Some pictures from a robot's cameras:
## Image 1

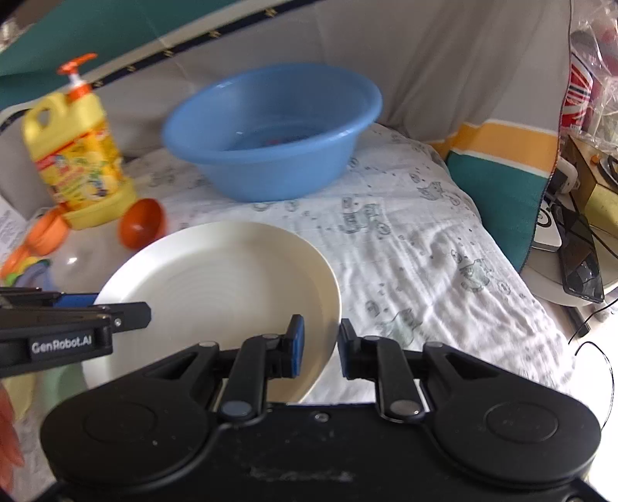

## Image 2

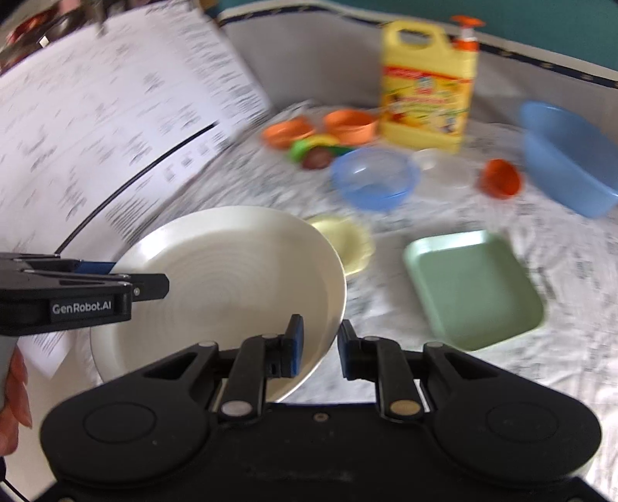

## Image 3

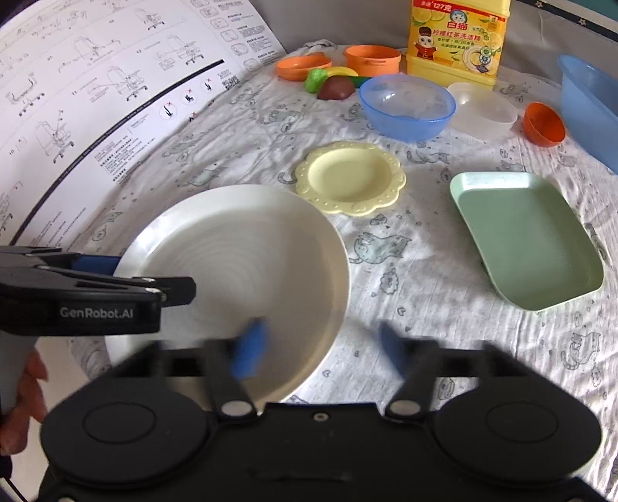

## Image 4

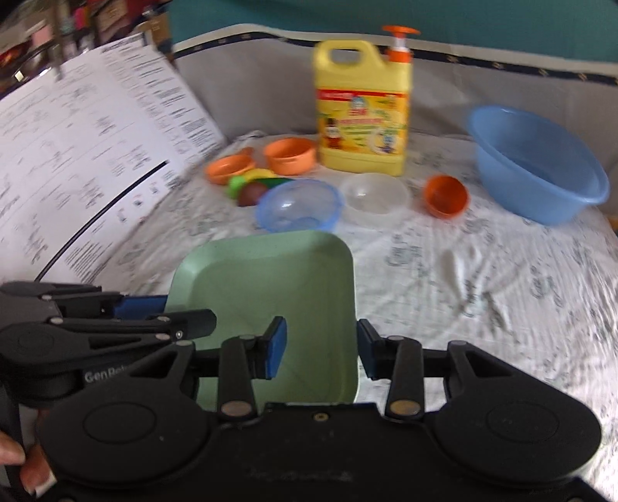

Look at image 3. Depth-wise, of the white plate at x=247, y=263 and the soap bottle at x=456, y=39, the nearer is the white plate.
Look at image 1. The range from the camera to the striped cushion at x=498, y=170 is 31.7 cm.
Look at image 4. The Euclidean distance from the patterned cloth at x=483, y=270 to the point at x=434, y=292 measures 7.6 cm.
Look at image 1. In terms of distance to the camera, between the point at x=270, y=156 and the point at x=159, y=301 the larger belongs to the point at x=270, y=156.
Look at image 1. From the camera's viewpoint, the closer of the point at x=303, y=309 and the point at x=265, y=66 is the point at x=303, y=309.
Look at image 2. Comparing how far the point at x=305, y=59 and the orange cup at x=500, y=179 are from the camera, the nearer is the orange cup at x=500, y=179.
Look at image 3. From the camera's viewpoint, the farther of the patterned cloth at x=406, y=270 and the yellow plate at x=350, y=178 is the yellow plate.
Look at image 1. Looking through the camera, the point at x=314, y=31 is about 33.8 cm away.
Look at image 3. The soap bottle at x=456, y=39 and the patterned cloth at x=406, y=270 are 36.0 cm apart.
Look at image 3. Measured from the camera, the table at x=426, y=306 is 18.1 cm away.
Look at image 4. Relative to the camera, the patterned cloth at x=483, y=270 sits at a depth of 30.5 cm.
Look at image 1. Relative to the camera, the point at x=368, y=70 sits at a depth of 38.0 cm.
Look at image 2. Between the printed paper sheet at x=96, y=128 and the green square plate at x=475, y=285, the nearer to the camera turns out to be the green square plate.
